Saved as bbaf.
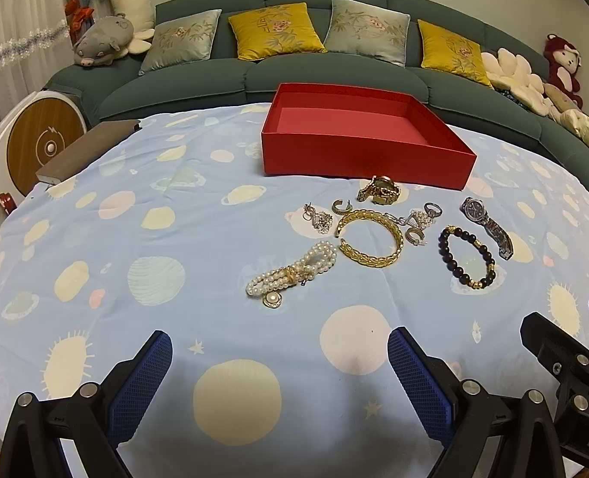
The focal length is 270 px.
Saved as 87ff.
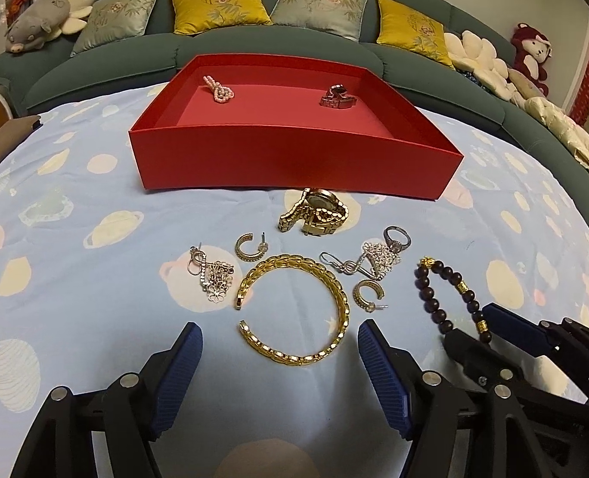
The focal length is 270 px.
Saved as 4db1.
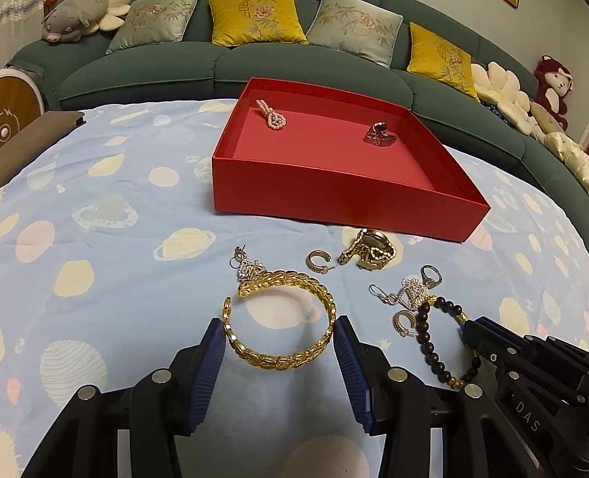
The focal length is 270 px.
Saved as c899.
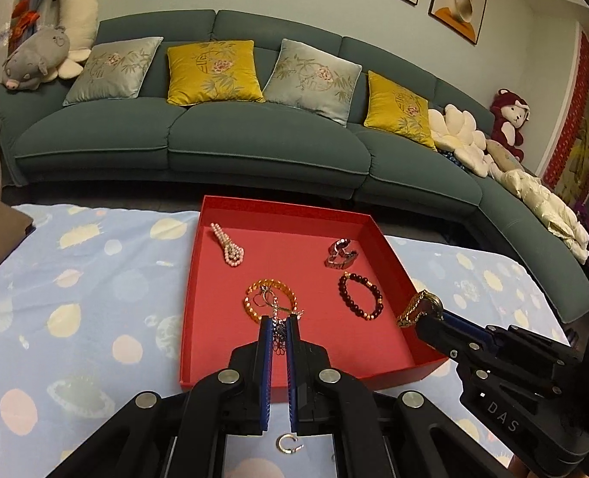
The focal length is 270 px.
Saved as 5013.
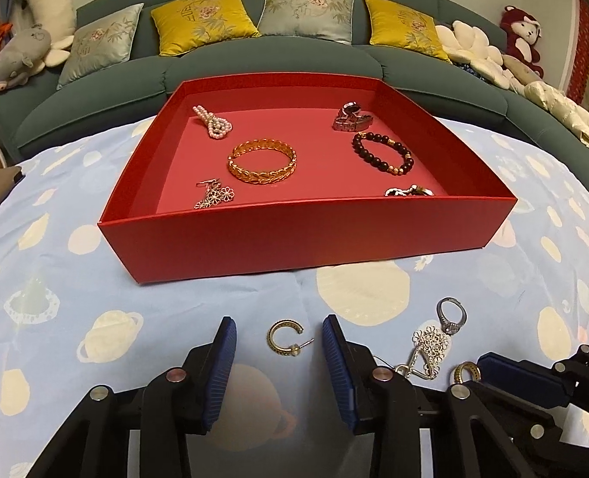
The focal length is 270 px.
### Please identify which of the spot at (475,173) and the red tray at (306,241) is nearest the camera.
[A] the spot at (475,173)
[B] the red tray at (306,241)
B

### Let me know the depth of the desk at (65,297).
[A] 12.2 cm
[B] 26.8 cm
A

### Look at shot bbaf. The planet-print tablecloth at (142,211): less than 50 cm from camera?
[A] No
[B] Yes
B

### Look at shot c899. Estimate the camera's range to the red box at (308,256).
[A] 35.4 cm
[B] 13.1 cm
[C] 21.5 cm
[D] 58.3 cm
A

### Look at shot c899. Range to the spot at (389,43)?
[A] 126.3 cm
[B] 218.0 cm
A

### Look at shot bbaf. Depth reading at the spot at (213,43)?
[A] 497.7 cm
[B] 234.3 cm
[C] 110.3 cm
C

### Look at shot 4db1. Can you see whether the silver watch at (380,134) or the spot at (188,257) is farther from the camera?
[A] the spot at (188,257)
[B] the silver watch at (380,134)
B

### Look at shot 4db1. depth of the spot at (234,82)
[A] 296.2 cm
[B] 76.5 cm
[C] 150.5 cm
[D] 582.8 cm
B

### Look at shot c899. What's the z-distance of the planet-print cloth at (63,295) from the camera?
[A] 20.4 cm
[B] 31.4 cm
A

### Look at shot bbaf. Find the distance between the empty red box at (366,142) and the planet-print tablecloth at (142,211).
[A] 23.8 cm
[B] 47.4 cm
A

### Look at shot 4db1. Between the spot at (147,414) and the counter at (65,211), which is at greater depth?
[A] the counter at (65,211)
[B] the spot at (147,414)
A

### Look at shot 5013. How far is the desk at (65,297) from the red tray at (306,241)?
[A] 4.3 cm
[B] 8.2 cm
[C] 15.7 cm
C

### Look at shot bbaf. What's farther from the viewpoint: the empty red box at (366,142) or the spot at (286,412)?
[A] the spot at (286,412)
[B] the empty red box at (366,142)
B

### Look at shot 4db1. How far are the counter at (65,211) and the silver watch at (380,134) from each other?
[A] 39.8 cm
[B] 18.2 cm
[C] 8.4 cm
A

